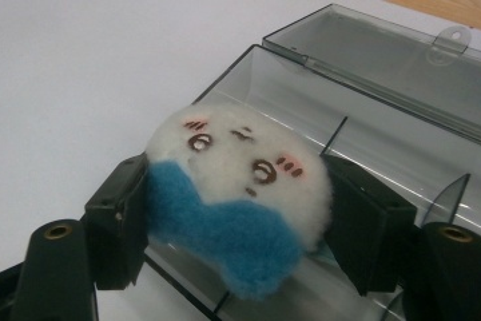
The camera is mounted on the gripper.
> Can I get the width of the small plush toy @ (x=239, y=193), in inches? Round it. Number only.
2
